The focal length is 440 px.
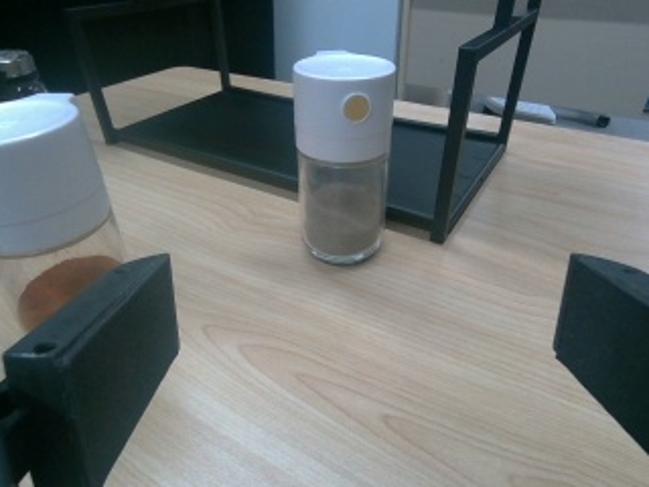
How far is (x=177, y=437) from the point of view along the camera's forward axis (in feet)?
0.69

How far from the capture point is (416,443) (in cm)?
21.0

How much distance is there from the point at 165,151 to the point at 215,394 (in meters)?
0.33

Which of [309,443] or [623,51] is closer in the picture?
[309,443]

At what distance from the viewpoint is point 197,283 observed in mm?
306

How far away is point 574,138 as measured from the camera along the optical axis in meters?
0.53

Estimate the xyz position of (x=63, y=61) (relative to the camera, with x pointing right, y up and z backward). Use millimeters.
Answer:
(-579, 403, -978)

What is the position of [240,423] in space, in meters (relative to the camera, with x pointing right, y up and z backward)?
(-0.042, -0.089, -0.218)

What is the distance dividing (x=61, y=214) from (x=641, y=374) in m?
0.21

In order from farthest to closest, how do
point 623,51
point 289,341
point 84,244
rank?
point 623,51, point 289,341, point 84,244

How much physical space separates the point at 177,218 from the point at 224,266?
8.4 centimetres

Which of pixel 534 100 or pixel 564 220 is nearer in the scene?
pixel 564 220

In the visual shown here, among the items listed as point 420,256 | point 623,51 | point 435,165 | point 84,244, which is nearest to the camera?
point 84,244

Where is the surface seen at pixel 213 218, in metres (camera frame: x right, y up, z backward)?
(-0.094, 0.022, -0.377)

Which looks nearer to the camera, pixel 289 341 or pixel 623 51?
pixel 289 341

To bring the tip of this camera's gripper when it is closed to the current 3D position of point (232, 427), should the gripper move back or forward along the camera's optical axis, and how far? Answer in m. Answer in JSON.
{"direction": "forward", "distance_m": 0.104}

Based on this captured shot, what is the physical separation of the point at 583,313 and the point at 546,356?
0.623 ft

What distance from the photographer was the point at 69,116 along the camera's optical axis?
0.19 metres

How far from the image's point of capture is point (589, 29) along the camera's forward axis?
1.37m

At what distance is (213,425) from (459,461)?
0.12 m

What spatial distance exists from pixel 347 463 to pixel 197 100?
21.59 inches

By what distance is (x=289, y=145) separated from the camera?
0.47 metres

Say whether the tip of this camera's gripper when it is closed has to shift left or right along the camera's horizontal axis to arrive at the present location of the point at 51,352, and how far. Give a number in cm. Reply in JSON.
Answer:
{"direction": "left", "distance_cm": 4.6}

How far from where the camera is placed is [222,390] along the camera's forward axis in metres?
0.23

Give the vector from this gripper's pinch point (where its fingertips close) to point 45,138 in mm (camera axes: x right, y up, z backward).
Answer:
(-121, 48, -64)

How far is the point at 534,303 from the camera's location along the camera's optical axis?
292 mm

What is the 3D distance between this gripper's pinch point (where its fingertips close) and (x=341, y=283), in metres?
0.20
